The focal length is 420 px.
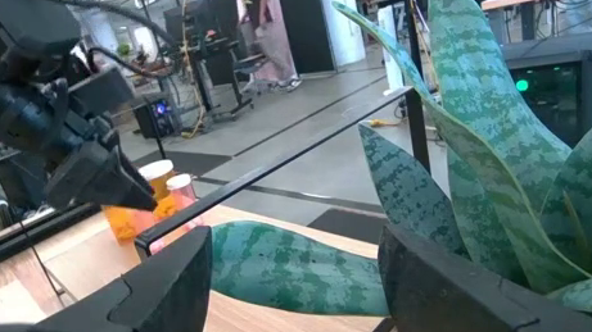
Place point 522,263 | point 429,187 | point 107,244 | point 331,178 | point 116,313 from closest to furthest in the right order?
point 116,313 < point 522,263 < point 429,187 < point 107,244 < point 331,178

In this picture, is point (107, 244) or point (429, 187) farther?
point (107, 244)

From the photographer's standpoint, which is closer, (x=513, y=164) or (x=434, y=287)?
(x=434, y=287)

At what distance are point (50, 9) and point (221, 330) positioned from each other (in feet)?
0.976

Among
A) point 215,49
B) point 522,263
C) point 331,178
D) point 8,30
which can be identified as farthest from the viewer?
point 215,49

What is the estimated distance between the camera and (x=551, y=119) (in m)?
2.484

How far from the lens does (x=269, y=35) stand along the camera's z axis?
5.288 meters

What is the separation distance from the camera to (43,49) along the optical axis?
0.297 meters

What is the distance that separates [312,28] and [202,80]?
162.5cm

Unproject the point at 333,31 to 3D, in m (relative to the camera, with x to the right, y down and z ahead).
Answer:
(0.465, -1.736, 5.365)

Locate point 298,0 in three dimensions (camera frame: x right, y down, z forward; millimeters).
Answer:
(21, -2139, 5340)

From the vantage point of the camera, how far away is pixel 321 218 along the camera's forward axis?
2.242 m

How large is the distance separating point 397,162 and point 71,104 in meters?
0.317

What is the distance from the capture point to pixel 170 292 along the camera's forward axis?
0.069m

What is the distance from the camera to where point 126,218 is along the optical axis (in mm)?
491

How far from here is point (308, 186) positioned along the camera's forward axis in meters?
2.772

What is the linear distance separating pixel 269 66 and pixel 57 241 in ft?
16.136

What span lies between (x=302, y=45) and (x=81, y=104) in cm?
542.0

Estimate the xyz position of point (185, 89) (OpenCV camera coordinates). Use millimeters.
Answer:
(-1343, -933, 4869)

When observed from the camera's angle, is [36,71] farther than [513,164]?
Yes

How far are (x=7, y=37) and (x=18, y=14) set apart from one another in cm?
2.2

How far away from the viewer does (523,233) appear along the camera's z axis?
13.2cm

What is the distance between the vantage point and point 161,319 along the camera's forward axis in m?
0.065
